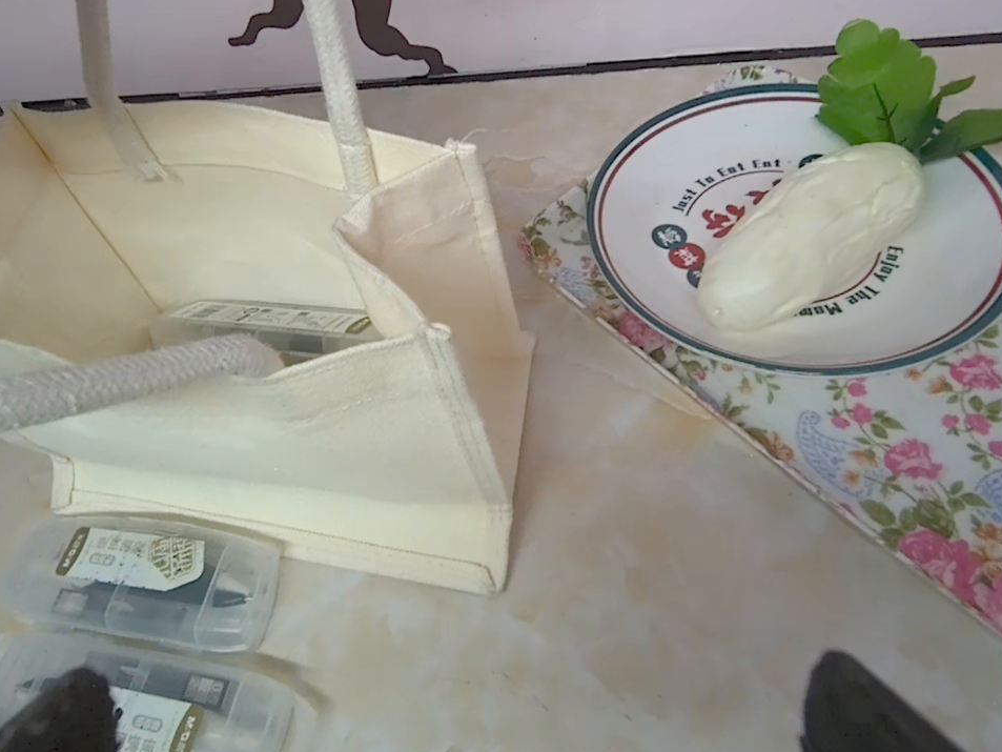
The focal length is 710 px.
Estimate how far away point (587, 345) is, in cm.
36.3
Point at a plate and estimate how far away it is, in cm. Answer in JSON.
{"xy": [712, 153], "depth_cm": 41.7}
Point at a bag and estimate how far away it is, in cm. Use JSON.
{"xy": [117, 214], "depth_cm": 34.3}
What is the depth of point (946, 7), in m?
0.486
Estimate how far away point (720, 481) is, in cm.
30.6
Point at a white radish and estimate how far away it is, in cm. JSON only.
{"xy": [803, 244], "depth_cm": 31.3}
